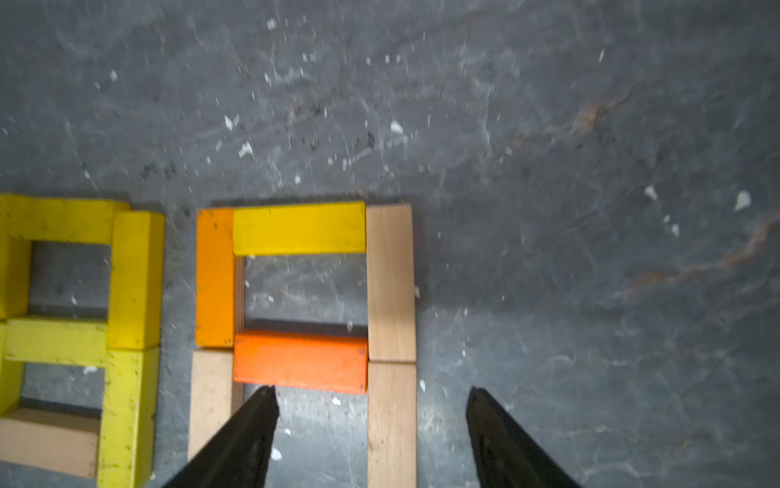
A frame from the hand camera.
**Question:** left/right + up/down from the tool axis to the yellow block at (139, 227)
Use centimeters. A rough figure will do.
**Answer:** 17 cm to the left, then 1 cm up.

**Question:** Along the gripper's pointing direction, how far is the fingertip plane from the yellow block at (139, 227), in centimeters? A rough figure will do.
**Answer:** Around 11 cm.

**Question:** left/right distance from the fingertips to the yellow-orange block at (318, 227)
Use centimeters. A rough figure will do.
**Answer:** 4 cm to the left.

